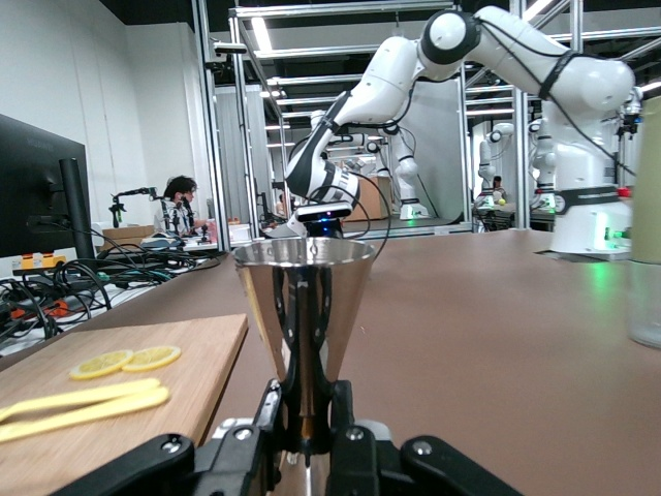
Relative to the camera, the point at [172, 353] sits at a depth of 41.7 centimeters.
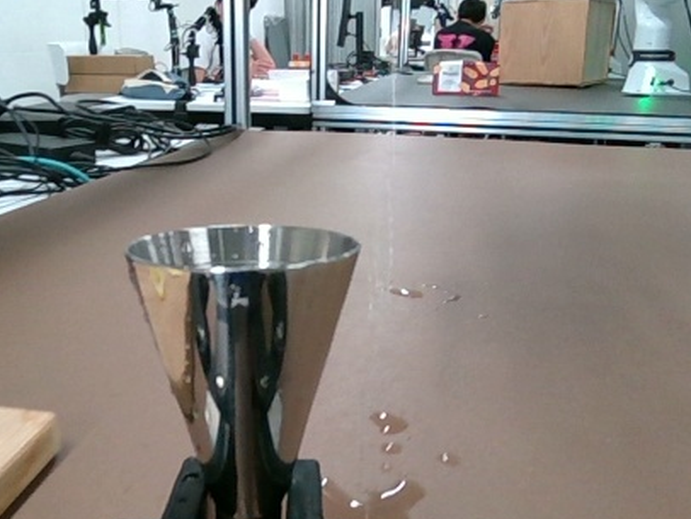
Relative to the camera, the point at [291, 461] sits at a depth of 13.3 centimeters.
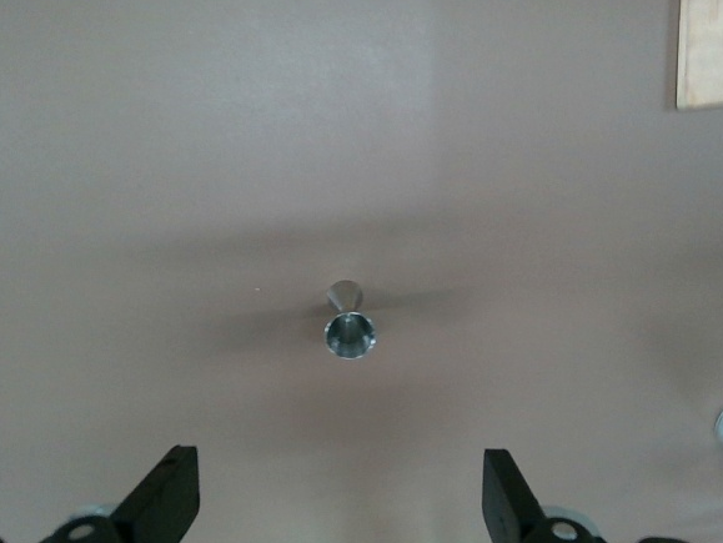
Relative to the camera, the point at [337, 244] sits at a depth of 55.0 centimeters.
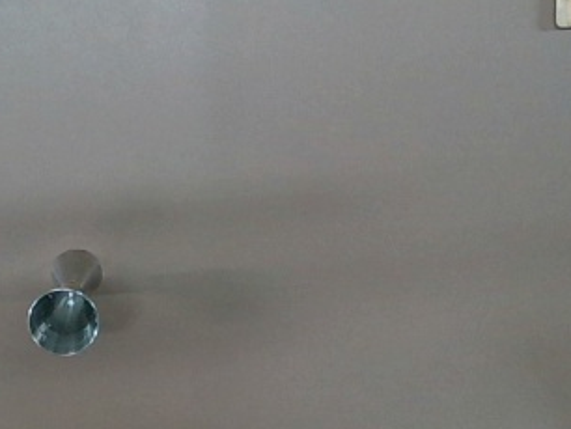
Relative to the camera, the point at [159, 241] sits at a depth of 58.9 centimeters.
